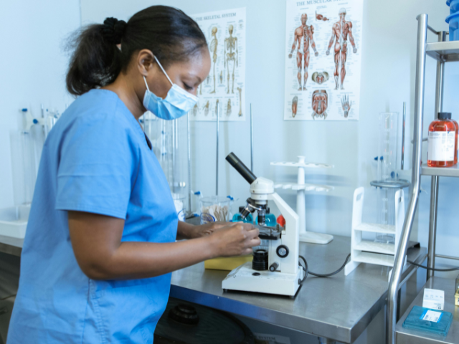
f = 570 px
Question: I'm curious how long the white plastic stand at (371, 246) is. In feet, please. A rough figure will do.
Answer: 1ft

Question: Measured side to side, is the glass bottle with red liquid at (442, 142) larger than 0.11ft? Write 1 for yes and 0 for no.
Answer: 1

Question: How far is the white plastic stand at (371, 246) from me, looking through this camera (feet)? A rough figure will do.
Answer: 5ft

